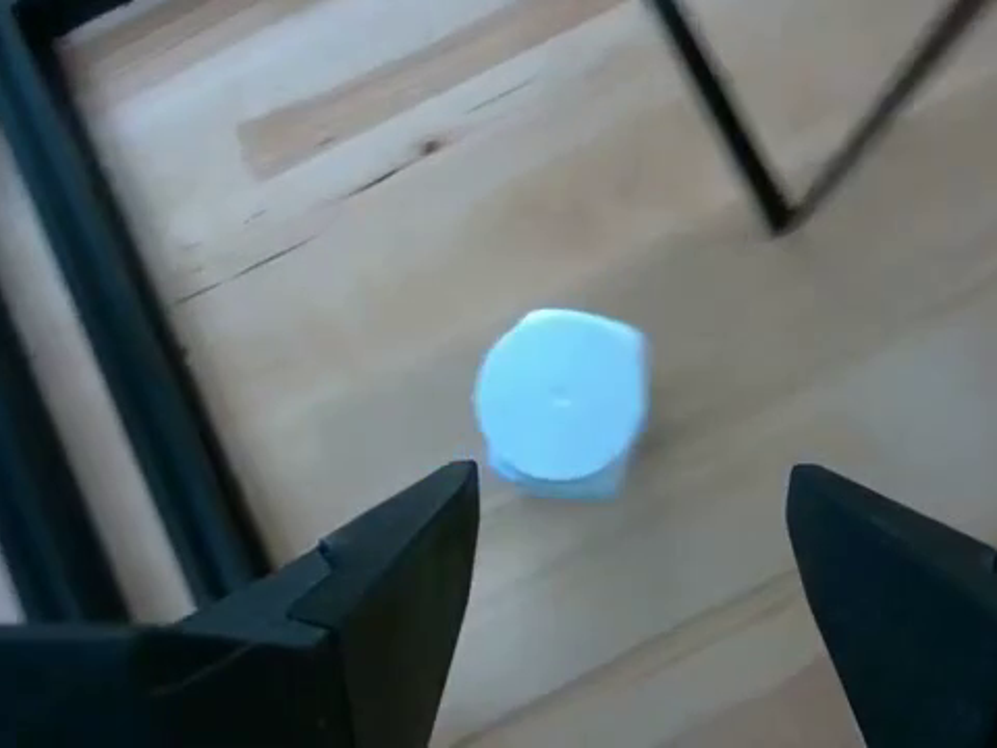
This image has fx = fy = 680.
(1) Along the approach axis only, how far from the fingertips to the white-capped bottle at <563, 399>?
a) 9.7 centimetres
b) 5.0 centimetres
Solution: b
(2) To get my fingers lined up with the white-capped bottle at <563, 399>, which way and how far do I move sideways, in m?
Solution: 0.016 metres to the left
